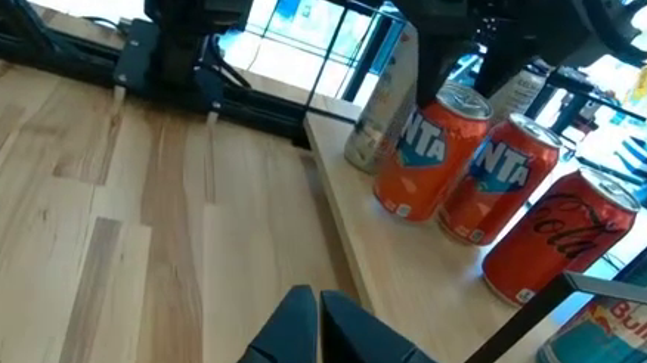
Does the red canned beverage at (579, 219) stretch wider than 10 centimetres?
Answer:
no
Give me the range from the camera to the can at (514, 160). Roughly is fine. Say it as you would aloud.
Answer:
forty-two centimetres
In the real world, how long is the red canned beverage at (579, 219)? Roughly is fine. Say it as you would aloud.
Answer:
thirteen centimetres
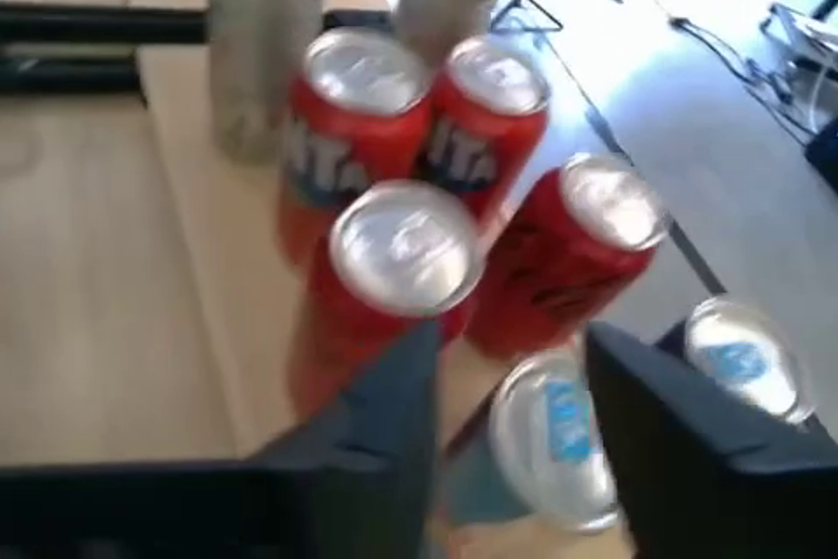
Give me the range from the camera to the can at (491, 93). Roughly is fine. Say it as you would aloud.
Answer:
twenty-seven centimetres
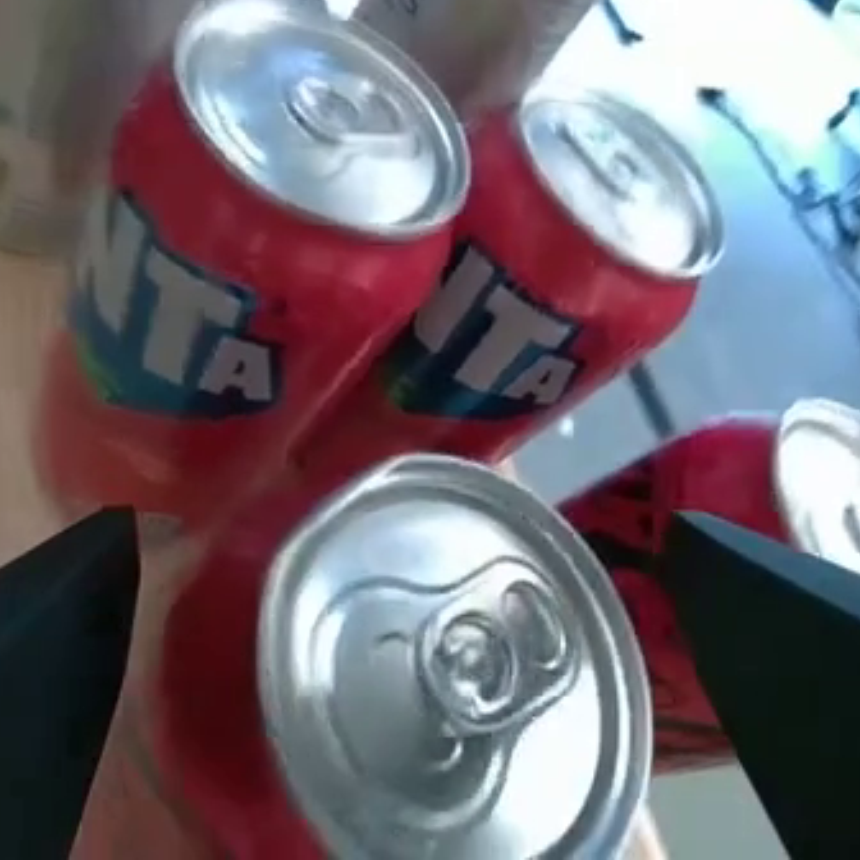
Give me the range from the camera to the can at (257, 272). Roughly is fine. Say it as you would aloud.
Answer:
thirteen centimetres
